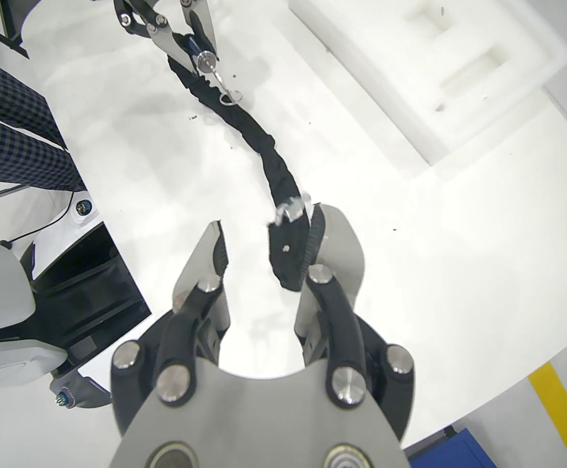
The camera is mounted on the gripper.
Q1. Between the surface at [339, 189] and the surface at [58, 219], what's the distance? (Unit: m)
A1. 0.84

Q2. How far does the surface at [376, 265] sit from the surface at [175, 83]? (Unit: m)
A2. 0.39

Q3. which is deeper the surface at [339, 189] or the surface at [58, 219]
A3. surface at [58, 219]

